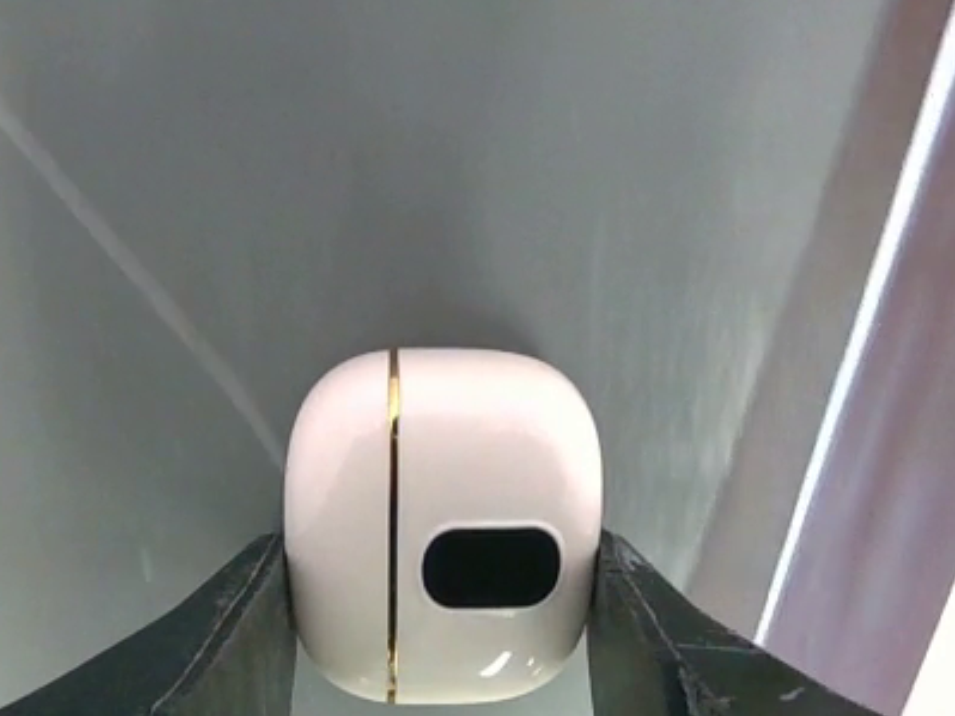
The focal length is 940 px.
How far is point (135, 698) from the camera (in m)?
0.085
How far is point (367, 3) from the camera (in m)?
0.122
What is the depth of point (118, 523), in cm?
14.8
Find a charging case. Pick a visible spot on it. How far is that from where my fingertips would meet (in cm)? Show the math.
Where the fingertips would meet: pixel (442, 560), depth ≈ 14.9 cm
Charging case: pixel (441, 468), depth ≈ 12.4 cm
Forward = object depth - fingertip depth = 12.4 - 14.9 = -2.5 cm
Right of the fingertips ≈ 0.0 cm
Down from the fingertips ≈ -1.5 cm
Total distance = √(forward² + right² + down²) = √((-2.5)² + 0.0² + (-1.5)²) = 2.9 cm
